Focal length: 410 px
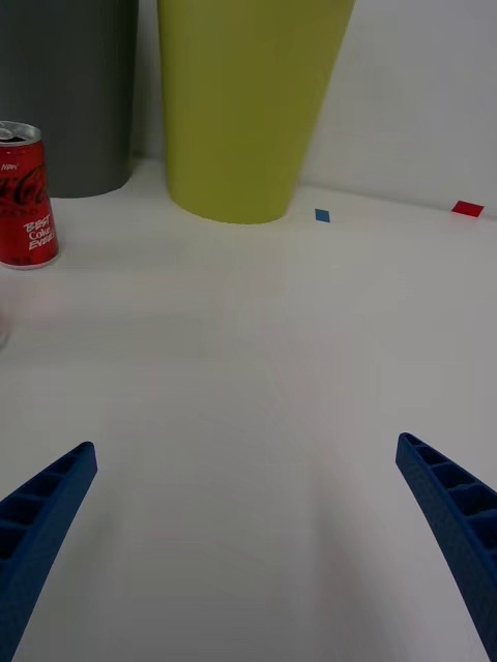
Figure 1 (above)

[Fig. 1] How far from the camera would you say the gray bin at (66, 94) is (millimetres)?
383 mm

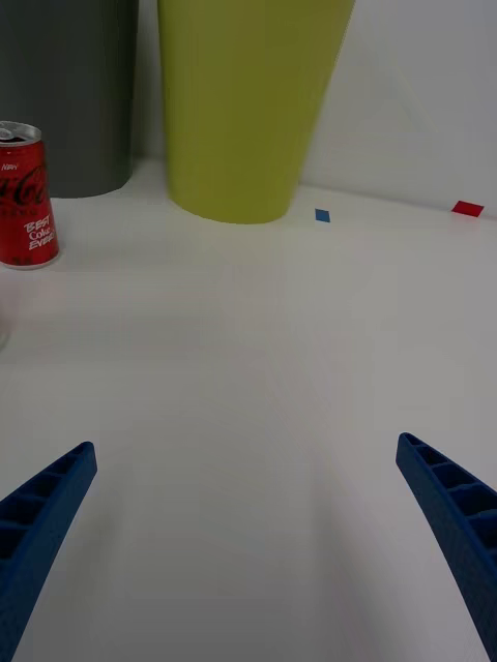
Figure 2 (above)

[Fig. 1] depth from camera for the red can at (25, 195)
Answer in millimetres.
308 mm

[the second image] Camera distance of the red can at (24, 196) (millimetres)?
308 mm

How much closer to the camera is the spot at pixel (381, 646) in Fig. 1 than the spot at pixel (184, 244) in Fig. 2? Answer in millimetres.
242 mm

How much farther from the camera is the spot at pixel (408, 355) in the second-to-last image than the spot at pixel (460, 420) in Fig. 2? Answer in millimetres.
48 mm

